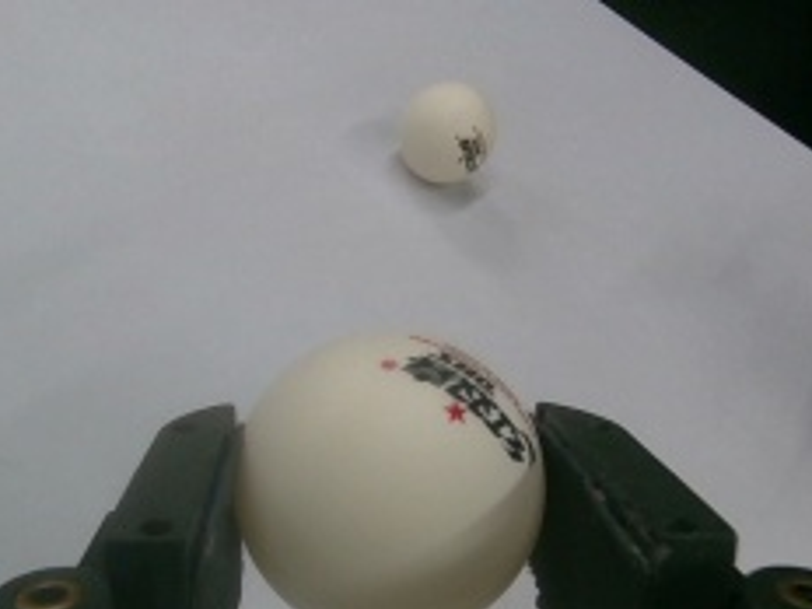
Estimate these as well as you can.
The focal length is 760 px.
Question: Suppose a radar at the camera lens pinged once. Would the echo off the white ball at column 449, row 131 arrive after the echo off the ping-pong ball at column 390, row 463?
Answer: Yes.

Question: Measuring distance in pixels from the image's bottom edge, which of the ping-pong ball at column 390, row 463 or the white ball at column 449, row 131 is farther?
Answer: The white ball.

